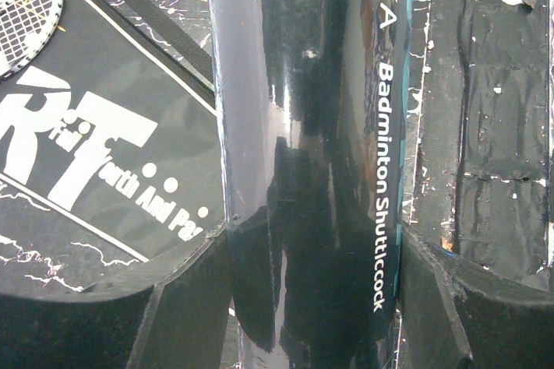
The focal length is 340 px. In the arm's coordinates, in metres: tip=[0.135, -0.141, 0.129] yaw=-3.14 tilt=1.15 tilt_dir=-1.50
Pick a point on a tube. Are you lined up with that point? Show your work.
Tube: pixel (311, 50)
Where the gripper would land if lowered vertically: (315, 225)
Offset right in the picture ≈ 0.010 m
Offset up in the picture ≈ 0.035 m
Picture right, in the arm's axes = (cos(yaw), sin(yaw)) = (cos(-3.14), sin(-3.14)) = (-1.000, -0.002)
Picture up, in the arm's axes = (-sin(yaw), cos(yaw)) = (0.002, -1.000)
Move = offset right · picture right + offset up · picture up = 0.010 · (-1.000, -0.002) + 0.035 · (0.002, -1.000) = (-0.010, -0.035) m
Goal = tip + move = (0.135, -0.141) + (-0.010, -0.035) = (0.125, -0.176) m
Length of the move = √((-0.010)² + (-0.035)²) = 0.036 m
Lined up (within 0.02 m)? 0.036 ≥ 0.02, so no
